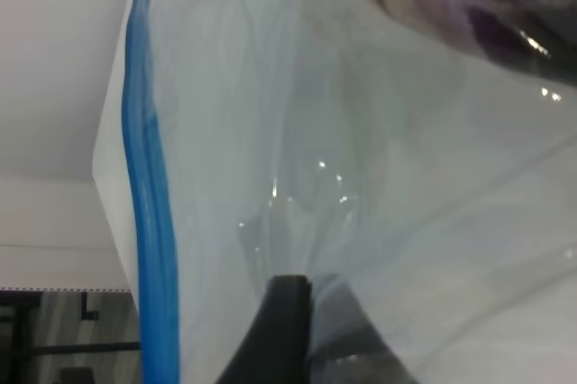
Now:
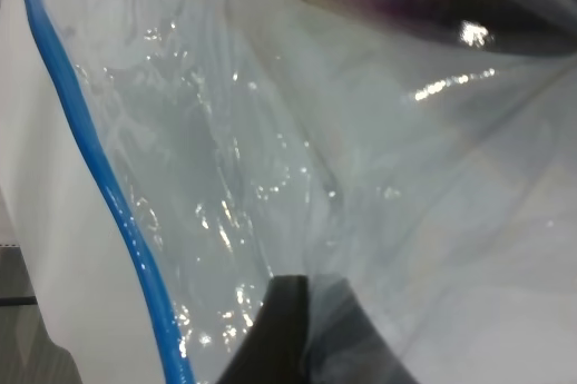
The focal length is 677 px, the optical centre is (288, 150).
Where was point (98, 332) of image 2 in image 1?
out of view
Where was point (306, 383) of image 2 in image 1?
on the gripper
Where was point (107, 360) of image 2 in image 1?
out of view
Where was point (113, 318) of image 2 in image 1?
out of view
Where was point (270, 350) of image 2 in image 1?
on the gripper
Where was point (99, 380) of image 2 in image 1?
out of view
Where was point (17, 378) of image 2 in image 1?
out of view
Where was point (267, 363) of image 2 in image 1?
on the gripper
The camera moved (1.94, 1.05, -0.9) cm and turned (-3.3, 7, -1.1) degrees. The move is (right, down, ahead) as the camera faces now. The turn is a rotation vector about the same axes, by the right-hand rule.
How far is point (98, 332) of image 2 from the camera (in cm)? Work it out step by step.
Match in image 1: out of view, so can't triangulate
Estimated depth ~ 38.8 cm
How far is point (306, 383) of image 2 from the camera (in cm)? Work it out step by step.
Match in image 1: it moves with the camera, so can't triangulate
Estimated depth ~ 9.5 cm
